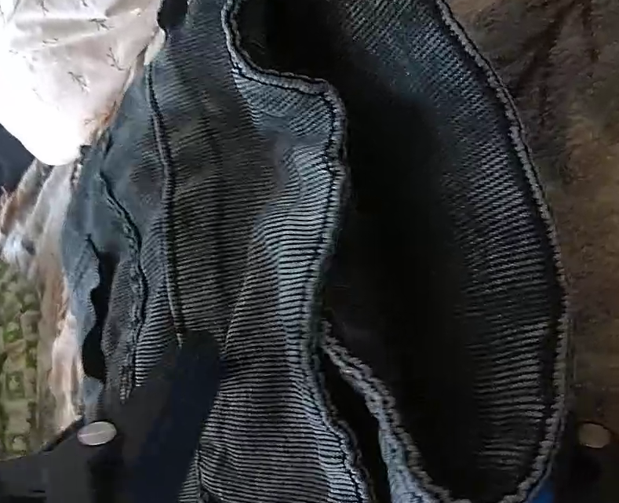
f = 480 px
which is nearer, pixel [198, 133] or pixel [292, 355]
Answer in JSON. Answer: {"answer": "pixel [292, 355]"}
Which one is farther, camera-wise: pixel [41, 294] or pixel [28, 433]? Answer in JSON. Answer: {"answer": "pixel [41, 294]"}
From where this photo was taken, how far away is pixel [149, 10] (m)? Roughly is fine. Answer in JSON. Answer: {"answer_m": 0.35}
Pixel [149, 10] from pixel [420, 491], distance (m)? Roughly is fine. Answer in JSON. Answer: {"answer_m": 0.40}
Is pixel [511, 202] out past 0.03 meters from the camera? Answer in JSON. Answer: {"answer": true}
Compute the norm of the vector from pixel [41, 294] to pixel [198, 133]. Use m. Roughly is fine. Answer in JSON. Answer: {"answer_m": 0.65}
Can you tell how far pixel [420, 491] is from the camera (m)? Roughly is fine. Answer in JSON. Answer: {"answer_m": 0.07}
